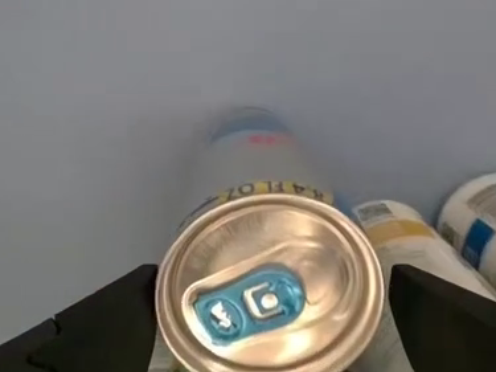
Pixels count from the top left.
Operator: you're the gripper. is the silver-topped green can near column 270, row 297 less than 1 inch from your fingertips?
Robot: yes
